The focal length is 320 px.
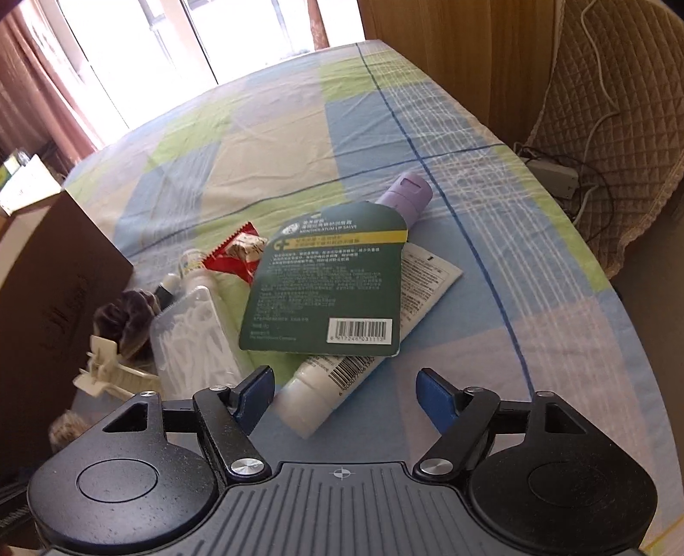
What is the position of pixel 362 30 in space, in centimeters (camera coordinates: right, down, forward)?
(4.3, -53.6, 54.1)

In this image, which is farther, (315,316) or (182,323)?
(182,323)

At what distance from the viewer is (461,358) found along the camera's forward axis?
172mm

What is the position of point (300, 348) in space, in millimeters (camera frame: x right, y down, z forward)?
(-22, 36, 165)

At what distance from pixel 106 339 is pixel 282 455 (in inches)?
5.77

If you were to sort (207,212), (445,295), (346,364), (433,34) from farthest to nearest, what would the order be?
(433,34) > (207,212) > (445,295) > (346,364)

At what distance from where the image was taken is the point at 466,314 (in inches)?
7.38

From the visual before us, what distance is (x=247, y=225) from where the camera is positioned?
253 millimetres

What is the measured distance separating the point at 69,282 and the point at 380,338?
0.883 ft

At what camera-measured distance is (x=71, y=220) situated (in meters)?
0.206

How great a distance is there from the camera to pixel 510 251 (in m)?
0.204

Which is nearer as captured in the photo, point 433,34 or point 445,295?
point 445,295

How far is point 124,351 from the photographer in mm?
184

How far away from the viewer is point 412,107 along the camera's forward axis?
338mm

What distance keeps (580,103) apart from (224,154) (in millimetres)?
725

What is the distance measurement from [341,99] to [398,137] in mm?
135

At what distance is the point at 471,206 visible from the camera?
0.235 meters

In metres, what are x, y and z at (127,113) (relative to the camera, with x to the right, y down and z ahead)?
(-1.292, -1.019, 1.437)

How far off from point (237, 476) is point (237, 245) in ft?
0.629

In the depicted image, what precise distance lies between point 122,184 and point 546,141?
0.935 meters

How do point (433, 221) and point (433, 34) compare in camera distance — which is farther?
point (433, 34)

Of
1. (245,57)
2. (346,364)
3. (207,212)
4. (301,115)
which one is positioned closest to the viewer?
(346,364)

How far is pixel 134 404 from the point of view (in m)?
0.074
